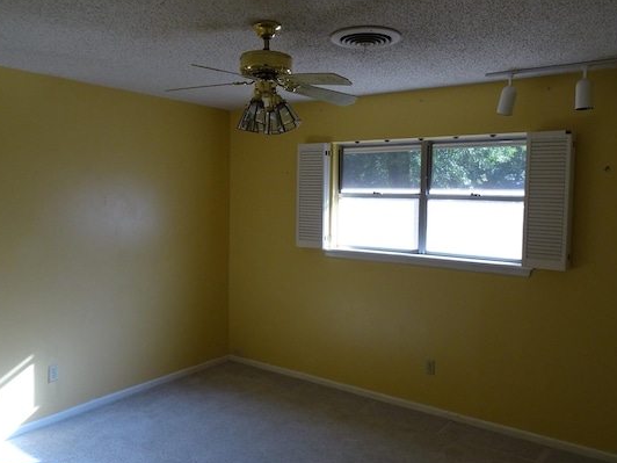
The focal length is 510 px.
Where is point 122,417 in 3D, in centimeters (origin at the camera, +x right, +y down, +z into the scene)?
(-137, 136, 374)

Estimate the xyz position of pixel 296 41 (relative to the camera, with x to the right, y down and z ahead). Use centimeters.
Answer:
(-6, -97, 257)

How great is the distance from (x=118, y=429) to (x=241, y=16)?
2.86 meters

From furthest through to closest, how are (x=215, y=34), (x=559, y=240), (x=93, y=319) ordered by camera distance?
(x=93, y=319) → (x=559, y=240) → (x=215, y=34)

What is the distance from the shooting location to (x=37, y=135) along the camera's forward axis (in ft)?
11.2

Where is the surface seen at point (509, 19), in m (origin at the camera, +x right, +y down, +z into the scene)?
(0.89, -0.94, 2.24)

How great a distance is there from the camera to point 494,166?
364 cm

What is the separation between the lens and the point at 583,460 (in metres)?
3.25

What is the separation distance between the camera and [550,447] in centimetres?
340

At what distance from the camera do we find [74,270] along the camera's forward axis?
372 cm

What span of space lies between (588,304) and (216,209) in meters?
3.16

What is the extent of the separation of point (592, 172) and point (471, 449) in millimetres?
1930

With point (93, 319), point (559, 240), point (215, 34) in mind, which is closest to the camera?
point (215, 34)

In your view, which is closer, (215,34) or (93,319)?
(215,34)

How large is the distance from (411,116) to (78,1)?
2.50 m

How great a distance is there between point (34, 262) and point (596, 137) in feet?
12.4

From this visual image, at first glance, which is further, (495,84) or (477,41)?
(495,84)

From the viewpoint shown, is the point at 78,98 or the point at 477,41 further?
the point at 78,98

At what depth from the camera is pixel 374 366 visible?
4161 mm

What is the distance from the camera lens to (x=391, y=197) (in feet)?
13.5

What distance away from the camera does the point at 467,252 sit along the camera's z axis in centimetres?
380

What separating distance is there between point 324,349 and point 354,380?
36 centimetres

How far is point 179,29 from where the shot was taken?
240 cm
